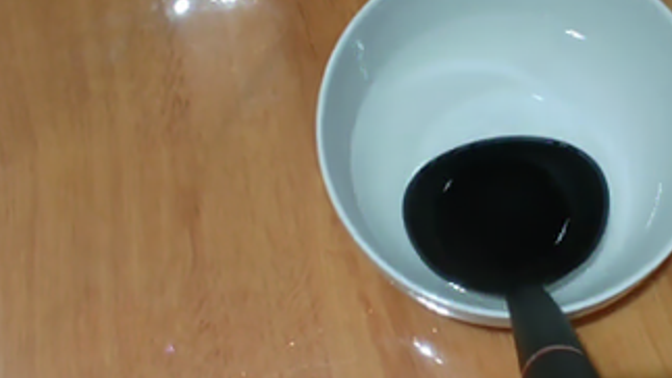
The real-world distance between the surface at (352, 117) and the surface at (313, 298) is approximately 95 mm.
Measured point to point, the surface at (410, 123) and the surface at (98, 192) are 169 mm apart.
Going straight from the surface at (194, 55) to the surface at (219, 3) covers 34 mm.
